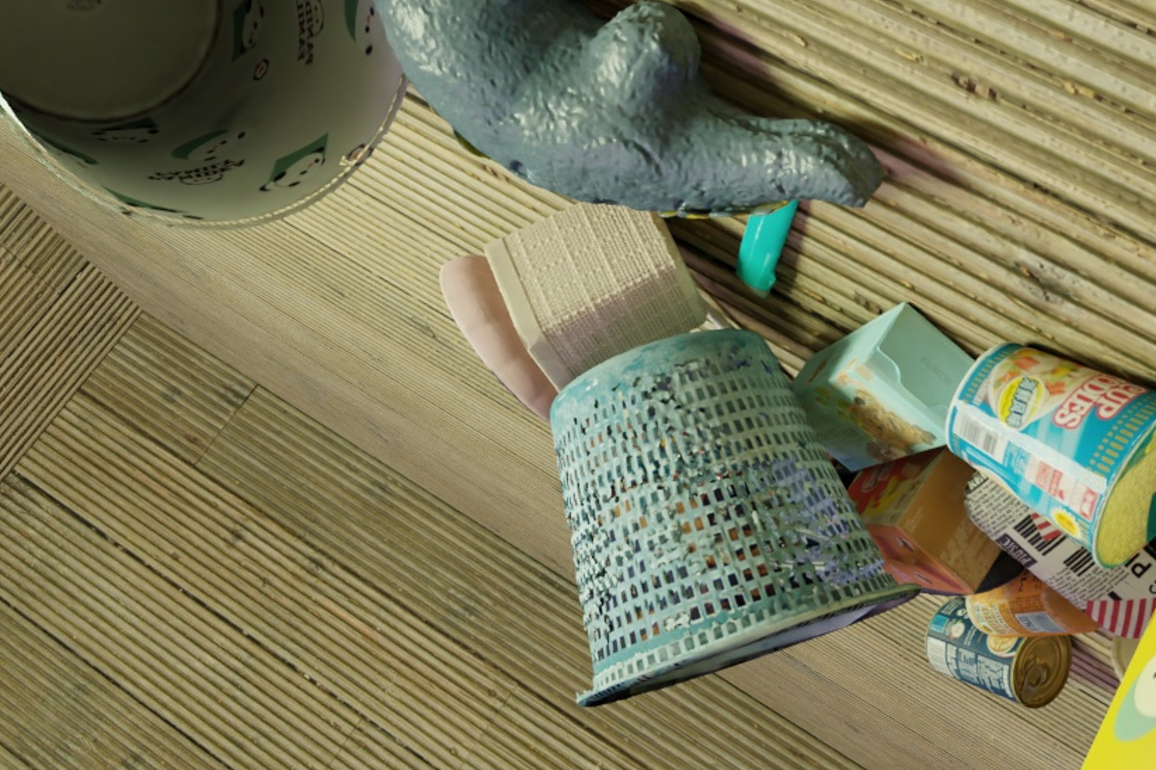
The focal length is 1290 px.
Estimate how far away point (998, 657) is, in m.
1.11
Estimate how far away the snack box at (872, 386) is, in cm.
82.9
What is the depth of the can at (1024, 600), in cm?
98.3
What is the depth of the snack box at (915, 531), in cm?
87.9
